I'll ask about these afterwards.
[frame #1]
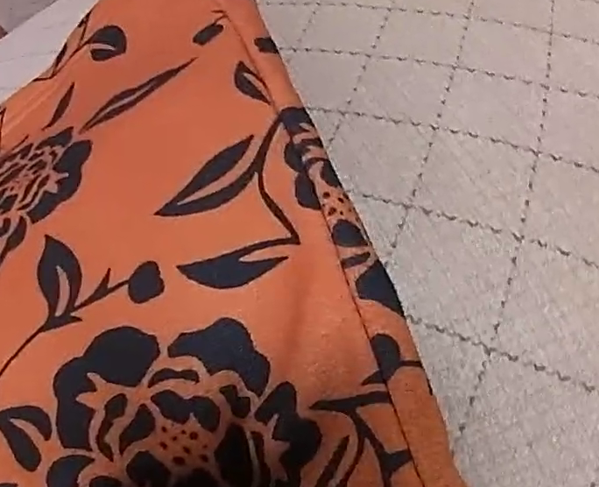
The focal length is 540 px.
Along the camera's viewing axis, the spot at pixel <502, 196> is six inches out.
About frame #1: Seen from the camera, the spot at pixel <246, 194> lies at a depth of five inches.
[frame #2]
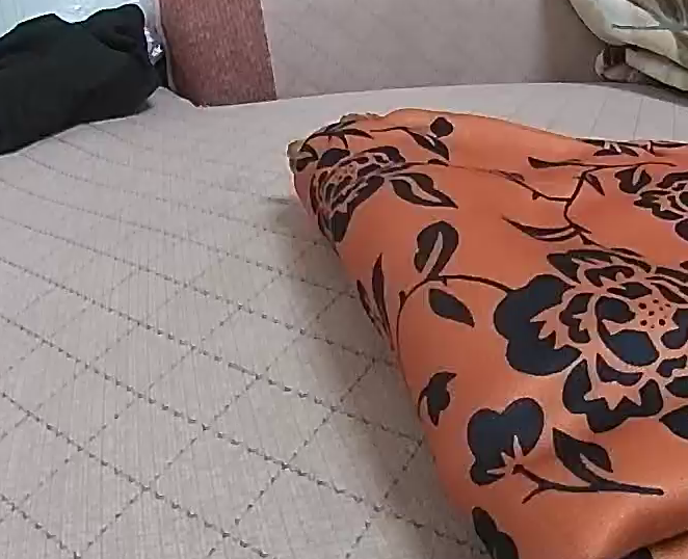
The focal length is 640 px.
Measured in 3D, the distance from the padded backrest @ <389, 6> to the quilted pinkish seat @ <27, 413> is twenty-one inches.
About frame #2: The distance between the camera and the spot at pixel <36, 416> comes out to eight inches.
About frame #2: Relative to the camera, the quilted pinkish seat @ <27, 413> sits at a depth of eight inches.
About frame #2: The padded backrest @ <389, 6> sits twenty-three inches from the camera.
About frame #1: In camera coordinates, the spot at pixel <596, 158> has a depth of six inches.
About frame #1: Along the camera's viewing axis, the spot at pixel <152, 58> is seven inches out.
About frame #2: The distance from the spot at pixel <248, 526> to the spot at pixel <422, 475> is two inches.
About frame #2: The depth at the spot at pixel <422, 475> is seven inches.
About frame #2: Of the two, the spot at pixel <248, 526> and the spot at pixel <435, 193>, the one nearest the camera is the spot at pixel <248, 526>.
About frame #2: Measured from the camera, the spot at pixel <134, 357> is nine inches away.
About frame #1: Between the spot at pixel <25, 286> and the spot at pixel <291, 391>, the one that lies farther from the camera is the spot at pixel <25, 286>.
